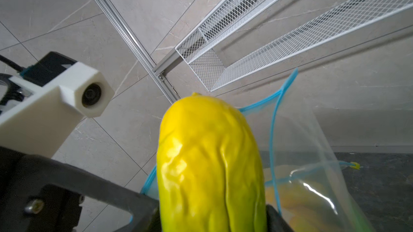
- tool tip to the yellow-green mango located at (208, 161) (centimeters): 4.1
